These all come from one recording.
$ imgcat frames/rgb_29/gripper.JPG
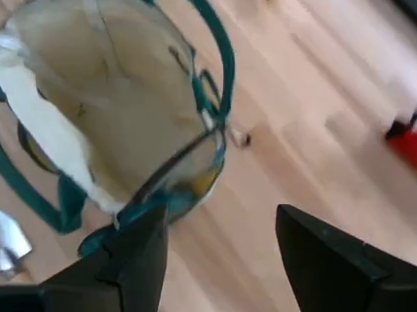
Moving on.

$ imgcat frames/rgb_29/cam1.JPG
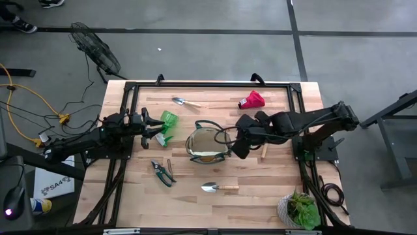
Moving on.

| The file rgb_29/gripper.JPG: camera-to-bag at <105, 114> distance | 363 millimeters |
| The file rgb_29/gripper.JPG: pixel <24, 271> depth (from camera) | 320 millimeters |
